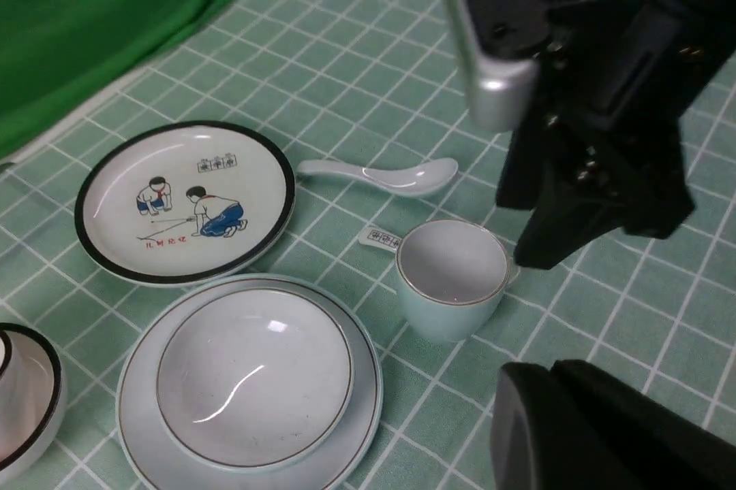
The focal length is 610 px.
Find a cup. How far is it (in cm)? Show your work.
Location: (456, 267)
Endpoints: (420, 224), (481, 325)
Apparent size = sqrt((481 - 420)**2 + (325 - 224)**2) = 118 px
Actual size ~ 8.0 cm
Distance from the camera = focal length * actual size / apparent size = 610 * 8.0 / 118 = 41.4 cm
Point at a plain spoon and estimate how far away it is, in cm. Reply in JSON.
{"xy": [417, 181], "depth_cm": 53.6}
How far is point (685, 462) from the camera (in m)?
0.079
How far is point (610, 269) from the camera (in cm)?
48.6
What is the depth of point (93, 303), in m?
0.494
